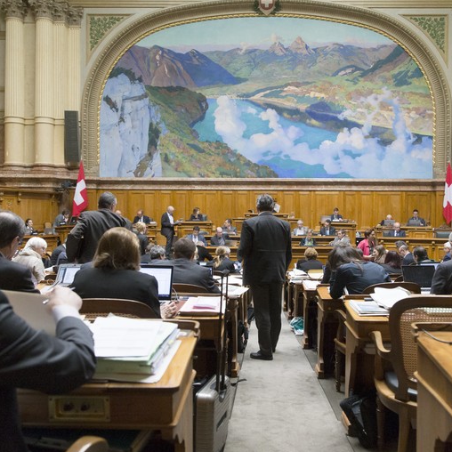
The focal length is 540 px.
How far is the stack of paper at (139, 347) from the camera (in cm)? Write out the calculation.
Edge pixels: (91, 330), (179, 330)
Real span ≈ 26.6 cm
Span in pixels = 179 - 91 = 88 px
Distance = focal length · real span / span in pixels = 540 · 26.6 / 88 = 163.2 cm
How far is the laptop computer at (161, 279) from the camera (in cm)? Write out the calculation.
Edge pixels: (160, 264), (160, 300)
Real span ≈ 25.0 cm
Span in pixels = 300 - 264 = 36 px
Distance = focal length · real span / span in pixels = 540 · 25.0 / 36 = 375.0 cm
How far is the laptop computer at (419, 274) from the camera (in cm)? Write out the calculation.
Edge pixels: (401, 271), (435, 271)
Real span ≈ 30.8 cm
Span in pixels = 435 - 401 = 34 px
Distance = focal length · real span / span in pixels = 540 · 30.8 / 34 = 489.2 cm
